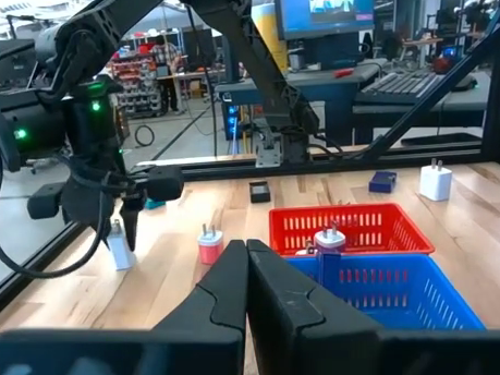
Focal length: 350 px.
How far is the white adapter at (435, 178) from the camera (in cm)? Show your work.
Actual span ≈ 5.8 cm
Edges: (434, 199), (437, 161)
Span in pixels = √((437 - 434)² + (199 - 161)²) = 38 px
Depth = focal length × actual span / span in pixels = 350 × 5.8 / 38 = 53.4 cm
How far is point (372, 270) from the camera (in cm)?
32.8
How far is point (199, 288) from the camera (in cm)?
7.2
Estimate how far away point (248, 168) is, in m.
0.73
